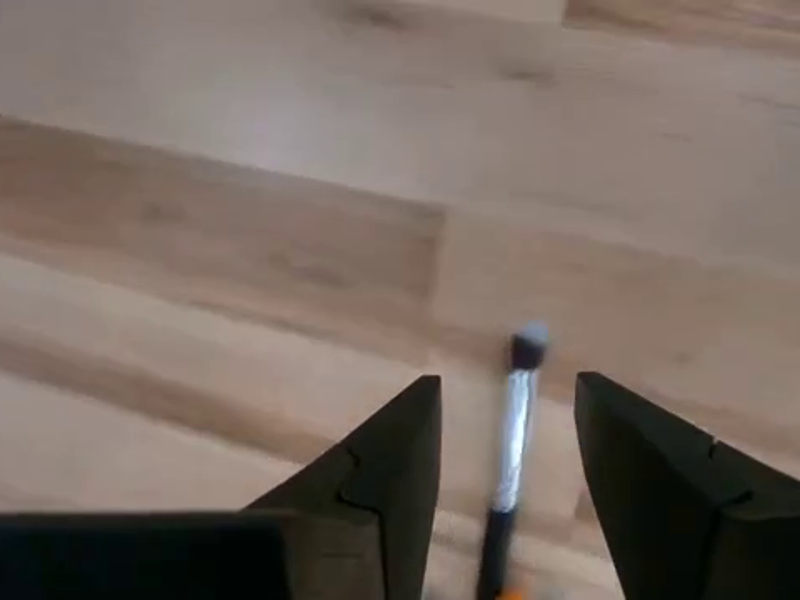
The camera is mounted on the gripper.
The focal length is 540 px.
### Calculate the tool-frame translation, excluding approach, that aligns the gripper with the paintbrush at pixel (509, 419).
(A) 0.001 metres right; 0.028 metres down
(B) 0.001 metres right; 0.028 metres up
A

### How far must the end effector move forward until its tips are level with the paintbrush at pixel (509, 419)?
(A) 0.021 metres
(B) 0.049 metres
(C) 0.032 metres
C

